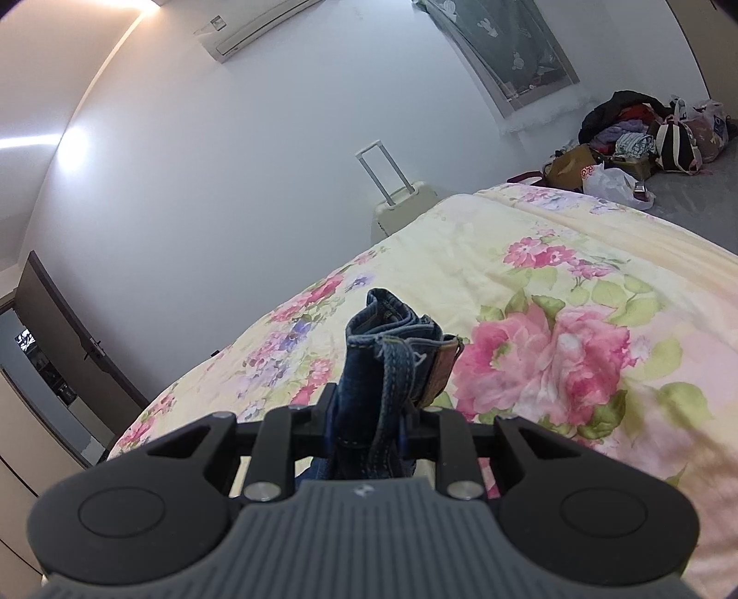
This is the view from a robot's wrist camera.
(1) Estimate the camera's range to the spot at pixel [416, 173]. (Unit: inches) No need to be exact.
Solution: Approx. 77 inches
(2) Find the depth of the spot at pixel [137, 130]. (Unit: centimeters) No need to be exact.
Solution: Approx. 172 centimeters
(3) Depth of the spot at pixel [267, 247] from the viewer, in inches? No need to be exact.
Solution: Approx. 82 inches
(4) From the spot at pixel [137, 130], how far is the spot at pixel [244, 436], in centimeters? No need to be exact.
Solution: Approx. 255 centimeters
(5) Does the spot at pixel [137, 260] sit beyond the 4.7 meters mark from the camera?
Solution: No
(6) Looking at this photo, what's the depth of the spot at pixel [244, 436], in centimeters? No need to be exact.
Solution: Approx. 8 centimeters
